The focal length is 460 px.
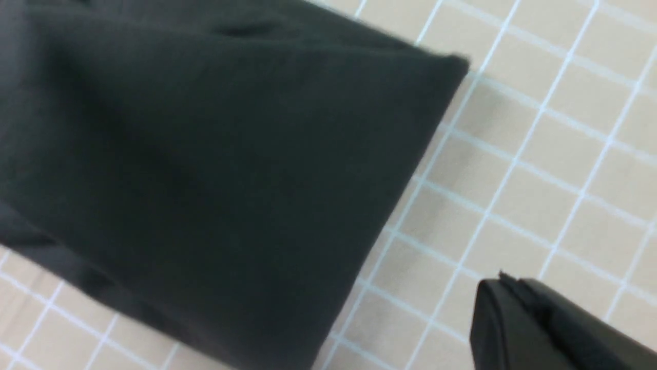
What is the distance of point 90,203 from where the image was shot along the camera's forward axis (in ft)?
1.069

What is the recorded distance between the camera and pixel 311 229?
0.318m

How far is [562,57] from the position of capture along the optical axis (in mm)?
328

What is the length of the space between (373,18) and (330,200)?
13.8 cm

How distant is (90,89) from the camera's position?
328 mm

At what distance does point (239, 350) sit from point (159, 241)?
92 millimetres

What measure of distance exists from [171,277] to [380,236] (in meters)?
0.146

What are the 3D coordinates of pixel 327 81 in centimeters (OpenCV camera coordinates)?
(-0.8, -7.8, 32.2)

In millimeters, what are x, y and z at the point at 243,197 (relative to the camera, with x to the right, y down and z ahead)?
(-65, 3, 321)

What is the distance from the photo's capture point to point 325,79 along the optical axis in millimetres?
322

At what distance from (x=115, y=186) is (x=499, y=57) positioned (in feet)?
0.934

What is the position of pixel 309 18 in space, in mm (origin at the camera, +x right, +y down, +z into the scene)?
(-21, -126, 336)

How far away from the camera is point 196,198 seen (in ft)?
1.063

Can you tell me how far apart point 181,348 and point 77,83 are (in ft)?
0.653

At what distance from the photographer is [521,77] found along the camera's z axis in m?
0.329

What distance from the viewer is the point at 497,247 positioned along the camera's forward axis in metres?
0.318

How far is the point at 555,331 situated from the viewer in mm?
90

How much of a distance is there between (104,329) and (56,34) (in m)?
0.211
